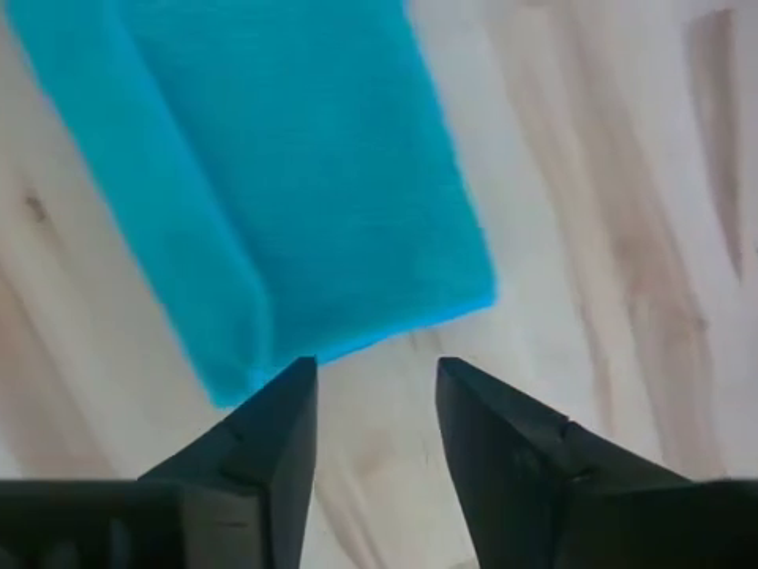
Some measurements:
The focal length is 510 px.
Aligning with the teal towel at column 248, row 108. Lateral correction? Vertical correction?
[1] left: 4.0 cm and up: 5.1 cm
[2] left: 4.0 cm and down: 5.1 cm
[3] right: 4.0 cm and up: 5.1 cm
[4] right: 4.0 cm and down: 5.1 cm
1
Moving forward 7 cm along where it's aimed, does the hand stay short of the teal towel?
[1] No
[2] Yes
2
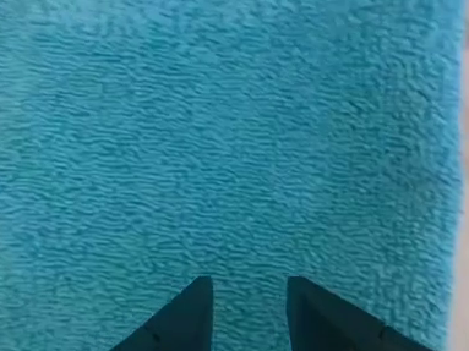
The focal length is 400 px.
Aligning with the teal towel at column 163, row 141. Lateral correction? Vertical correction?
[1] right: 2.6 cm and up: 3.6 cm
[2] left: 2.6 cm and up: 3.6 cm
[3] left: 2.6 cm and down: 3.6 cm
[4] right: 2.6 cm and down: 3.6 cm
2
Moving forward 4 cm along where it's aimed, does the hand stay short of the teal towel?
[1] No
[2] Yes
1
